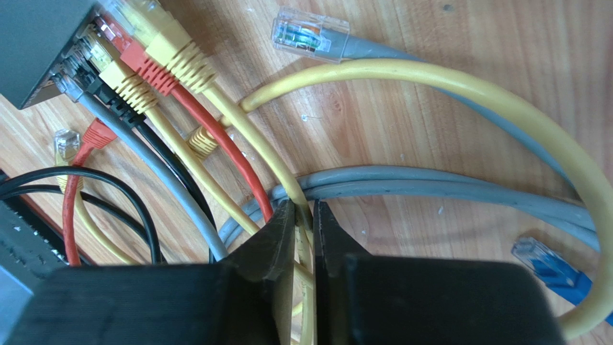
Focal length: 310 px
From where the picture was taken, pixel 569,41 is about 9.4 centimetres away.
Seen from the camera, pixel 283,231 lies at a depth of 10.1 centimetres.
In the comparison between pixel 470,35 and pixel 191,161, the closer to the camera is pixel 470,35.
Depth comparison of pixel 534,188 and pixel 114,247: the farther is pixel 114,247.
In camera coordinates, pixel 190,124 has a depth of 15.6 centimetres.
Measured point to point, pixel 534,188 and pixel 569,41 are 5.6 centimetres apart.
